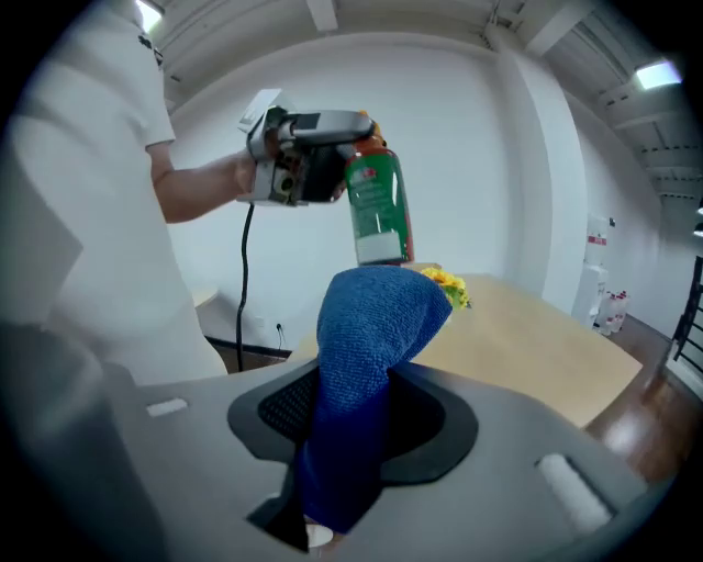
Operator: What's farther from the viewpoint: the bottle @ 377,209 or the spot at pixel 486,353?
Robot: The spot at pixel 486,353.
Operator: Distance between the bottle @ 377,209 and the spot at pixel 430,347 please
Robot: 38.2 cm.
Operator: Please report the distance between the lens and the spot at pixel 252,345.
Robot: 139.7 cm.
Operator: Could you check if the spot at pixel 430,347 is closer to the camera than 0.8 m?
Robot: Yes.
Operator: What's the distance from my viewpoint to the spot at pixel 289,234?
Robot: 105.4 cm.
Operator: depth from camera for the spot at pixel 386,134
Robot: 81.2 cm.
